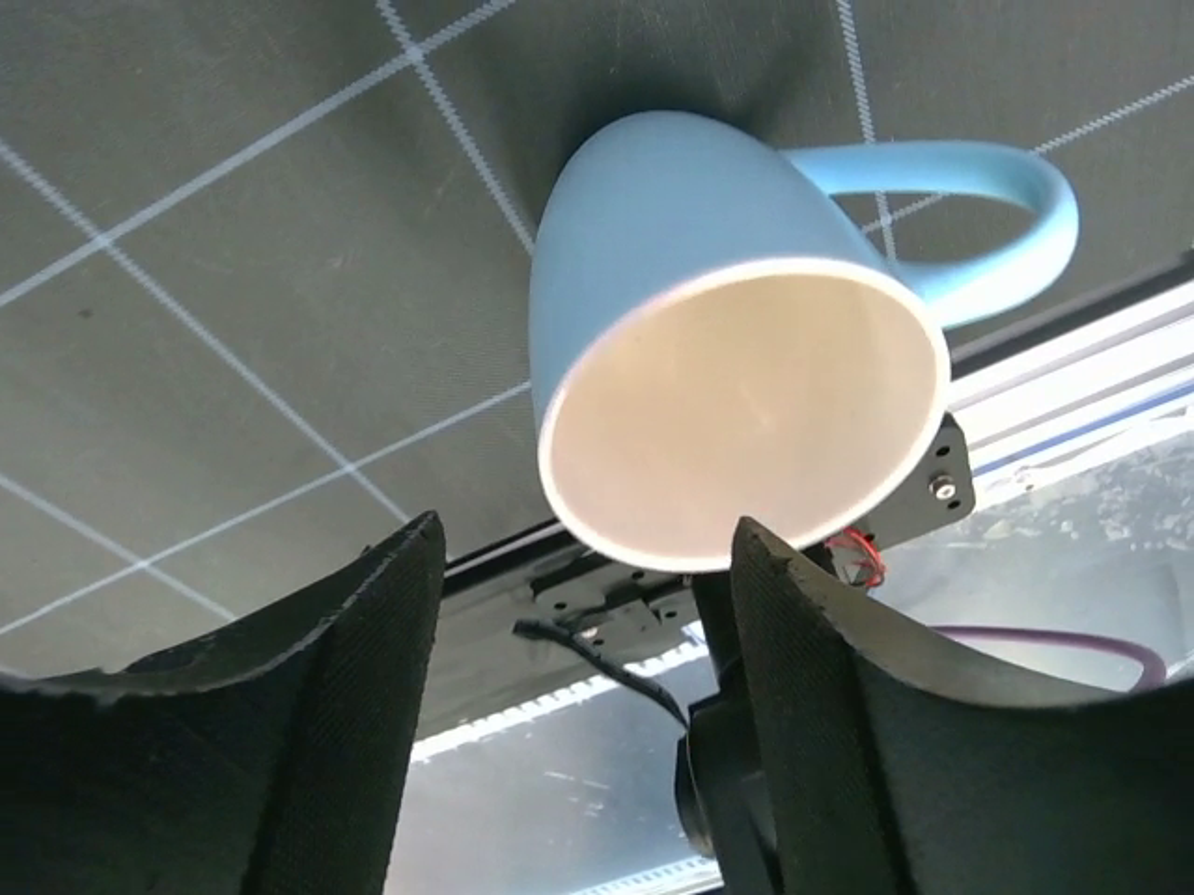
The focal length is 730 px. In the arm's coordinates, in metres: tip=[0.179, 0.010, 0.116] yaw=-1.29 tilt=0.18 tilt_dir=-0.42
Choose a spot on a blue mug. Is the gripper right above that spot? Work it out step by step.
Blue mug: at (737, 401)
Where the gripper would land: (582, 508)
Offset right in the picture ≈ 0.045 m
Offset up in the picture ≈ -0.008 m, after correcting for the viewing angle (in raw pixels, the point is above the landing spot)
Picture right, in the arm's axes = (cos(yaw), sin(yaw)) = (cos(-1.29), sin(-1.29)) = (0.277, -0.961)
Picture up, in the arm's axes = (-sin(yaw), cos(yaw)) = (0.961, 0.277)
Move = offset right · picture right + offset up · picture up = 0.045 · (0.277, -0.961) + (-0.008) · (0.961, 0.277) = (0.005, -0.045) m
New position = tip + move = (0.179, 0.010) + (0.005, -0.045) = (0.184, -0.035) m
Length of the move = √(0.005² + (-0.045)²) = 0.045 m
Lined up (within 0.02 m)? 0.045 ≥ 0.02, so no
